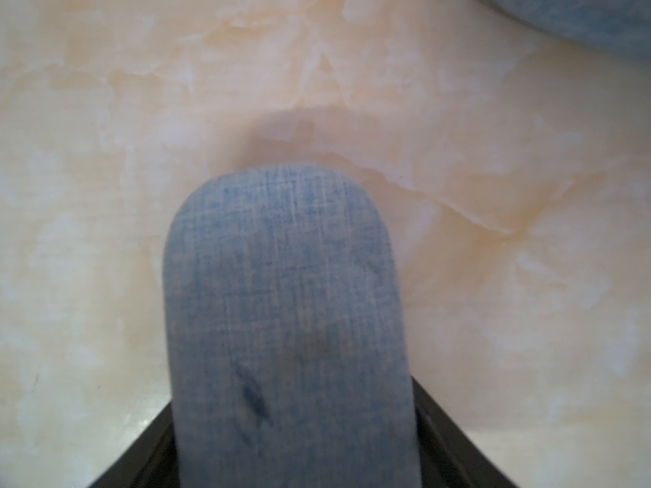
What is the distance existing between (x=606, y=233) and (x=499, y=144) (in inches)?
1.90

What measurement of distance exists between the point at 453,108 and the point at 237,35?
0.258 feet

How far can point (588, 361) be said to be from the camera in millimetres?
108

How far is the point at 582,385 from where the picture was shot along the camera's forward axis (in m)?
0.108

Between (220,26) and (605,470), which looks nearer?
(220,26)

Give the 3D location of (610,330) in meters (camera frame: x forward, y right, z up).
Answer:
(0.108, 0.101, -0.029)

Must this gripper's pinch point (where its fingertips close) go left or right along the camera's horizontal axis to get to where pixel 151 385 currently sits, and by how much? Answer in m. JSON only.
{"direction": "left", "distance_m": 0.056}

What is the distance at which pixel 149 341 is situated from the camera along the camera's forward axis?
9.5 cm

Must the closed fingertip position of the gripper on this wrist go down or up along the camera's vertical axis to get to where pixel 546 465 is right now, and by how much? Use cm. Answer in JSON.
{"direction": "down", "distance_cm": 2.7}

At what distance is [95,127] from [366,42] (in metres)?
0.099

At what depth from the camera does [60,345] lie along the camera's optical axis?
92 millimetres

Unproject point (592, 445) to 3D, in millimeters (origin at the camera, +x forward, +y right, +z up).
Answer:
(110, 96, -68)

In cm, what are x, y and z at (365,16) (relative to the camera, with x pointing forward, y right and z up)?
(9.4, 1.3, 7.3)

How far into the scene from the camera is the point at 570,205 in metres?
0.104

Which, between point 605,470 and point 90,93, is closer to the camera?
point 90,93

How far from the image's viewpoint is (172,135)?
0.091m

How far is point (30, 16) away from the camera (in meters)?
0.085

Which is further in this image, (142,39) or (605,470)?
(605,470)

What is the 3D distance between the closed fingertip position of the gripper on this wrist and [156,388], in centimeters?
5.4

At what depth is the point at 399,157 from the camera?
0.098 m

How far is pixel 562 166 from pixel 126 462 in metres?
0.156

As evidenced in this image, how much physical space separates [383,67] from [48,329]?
0.148 meters

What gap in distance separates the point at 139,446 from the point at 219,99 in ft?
0.325

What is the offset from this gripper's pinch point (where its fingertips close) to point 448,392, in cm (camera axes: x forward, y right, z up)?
(0.9, 5.2, -0.1)

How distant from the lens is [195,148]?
9.2cm
